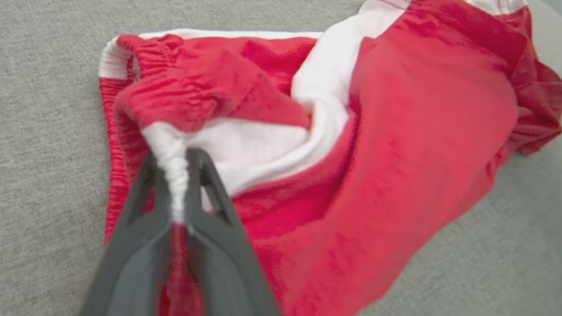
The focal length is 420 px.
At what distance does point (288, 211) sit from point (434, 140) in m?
0.083

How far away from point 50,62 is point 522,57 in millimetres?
263

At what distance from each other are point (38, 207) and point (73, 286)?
0.032m

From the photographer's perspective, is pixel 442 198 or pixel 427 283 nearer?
pixel 442 198

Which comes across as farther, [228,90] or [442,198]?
[442,198]

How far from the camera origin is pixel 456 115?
0.225 meters

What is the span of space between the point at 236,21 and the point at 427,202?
0.157 meters

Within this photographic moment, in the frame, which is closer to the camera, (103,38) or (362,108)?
(362,108)

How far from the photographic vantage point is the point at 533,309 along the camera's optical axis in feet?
0.788

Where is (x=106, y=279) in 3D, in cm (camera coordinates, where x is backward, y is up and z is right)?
(-6.5, -2.0, -2.8)

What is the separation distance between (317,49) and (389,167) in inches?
3.25

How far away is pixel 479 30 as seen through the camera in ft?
0.936

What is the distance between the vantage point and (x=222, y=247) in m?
0.075

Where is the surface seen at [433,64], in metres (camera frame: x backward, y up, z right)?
(-0.257, 0.053, 0.084)

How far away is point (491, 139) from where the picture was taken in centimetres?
22.8

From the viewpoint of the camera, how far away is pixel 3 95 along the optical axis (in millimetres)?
158

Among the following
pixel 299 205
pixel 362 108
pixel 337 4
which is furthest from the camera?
pixel 337 4

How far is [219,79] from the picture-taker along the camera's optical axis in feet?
0.399

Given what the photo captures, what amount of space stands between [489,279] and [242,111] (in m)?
0.177

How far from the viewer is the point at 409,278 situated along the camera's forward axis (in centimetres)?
21.1

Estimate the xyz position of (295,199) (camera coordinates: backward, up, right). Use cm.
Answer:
(-14.0, -1.3, 0.4)

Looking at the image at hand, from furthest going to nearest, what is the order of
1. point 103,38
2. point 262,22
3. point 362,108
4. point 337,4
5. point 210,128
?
point 337,4
point 262,22
point 103,38
point 362,108
point 210,128

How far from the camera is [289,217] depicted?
0.462ft
